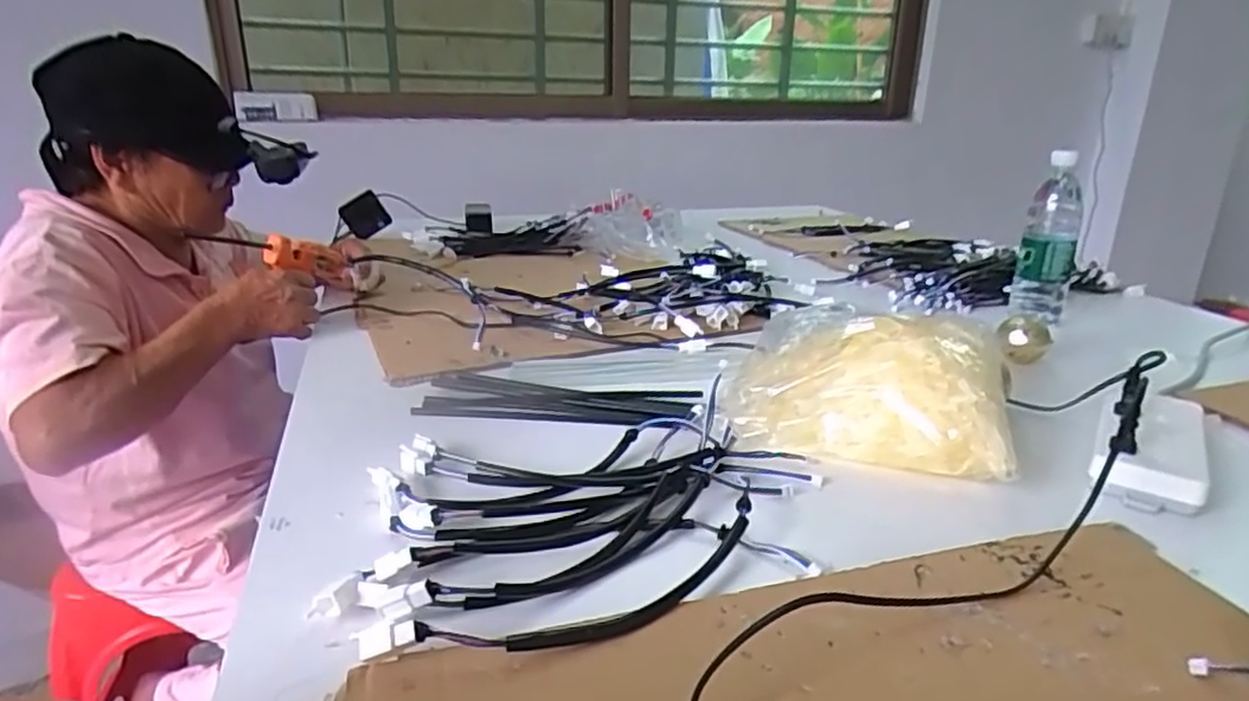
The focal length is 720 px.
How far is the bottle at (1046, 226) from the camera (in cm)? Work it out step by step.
Edges: (1067, 149), (1035, 317)
Physical size ≈ 22.4 cm
Apparent size = √((1067 − 1035)² + (317 − 149)²) = 171 px
Distance from the camera = focal length × physical size ÷ apparent size = 720 × 22.4 ÷ 171 = 94.3 cm
